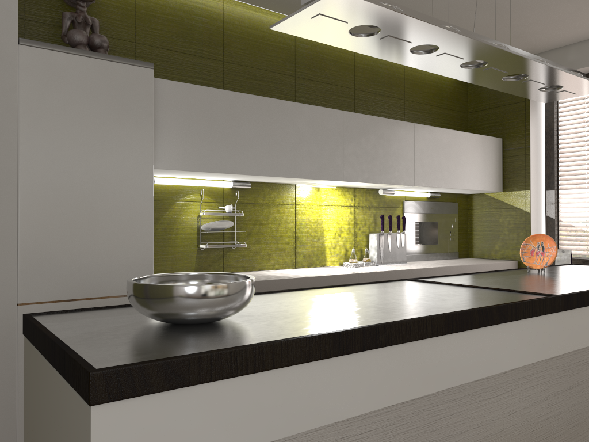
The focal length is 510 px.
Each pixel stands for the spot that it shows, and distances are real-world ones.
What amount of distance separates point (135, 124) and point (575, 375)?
7.10 ft

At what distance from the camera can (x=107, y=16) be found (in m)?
2.60

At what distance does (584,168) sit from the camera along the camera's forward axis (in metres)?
3.80

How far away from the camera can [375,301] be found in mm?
1566

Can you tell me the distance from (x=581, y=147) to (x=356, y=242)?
10.6m

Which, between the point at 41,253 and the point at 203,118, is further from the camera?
the point at 203,118

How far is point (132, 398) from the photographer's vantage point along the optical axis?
84 centimetres

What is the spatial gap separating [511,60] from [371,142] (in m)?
1.36

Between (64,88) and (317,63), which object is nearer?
(64,88)

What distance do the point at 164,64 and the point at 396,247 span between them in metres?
1.96

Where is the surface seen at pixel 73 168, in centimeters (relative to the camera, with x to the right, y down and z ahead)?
(-89, -21, 206)

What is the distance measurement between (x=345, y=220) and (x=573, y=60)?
2024 mm

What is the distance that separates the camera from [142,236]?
2.23 meters

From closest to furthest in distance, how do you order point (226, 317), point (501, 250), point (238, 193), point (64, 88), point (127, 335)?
point (127, 335), point (226, 317), point (64, 88), point (238, 193), point (501, 250)

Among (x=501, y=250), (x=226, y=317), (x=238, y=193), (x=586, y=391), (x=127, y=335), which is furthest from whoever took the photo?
(x=501, y=250)

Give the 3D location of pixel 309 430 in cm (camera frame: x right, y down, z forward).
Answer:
(4, 54, 132)

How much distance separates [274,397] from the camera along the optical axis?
3.31ft

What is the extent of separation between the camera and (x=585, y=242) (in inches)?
150

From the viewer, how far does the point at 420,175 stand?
11.5 feet

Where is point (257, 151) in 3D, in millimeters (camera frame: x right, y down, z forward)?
(-199, -372, 2736)

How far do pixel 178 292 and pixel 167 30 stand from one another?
2.11 metres

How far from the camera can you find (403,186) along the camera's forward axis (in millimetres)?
3522

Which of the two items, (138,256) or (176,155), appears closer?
(138,256)
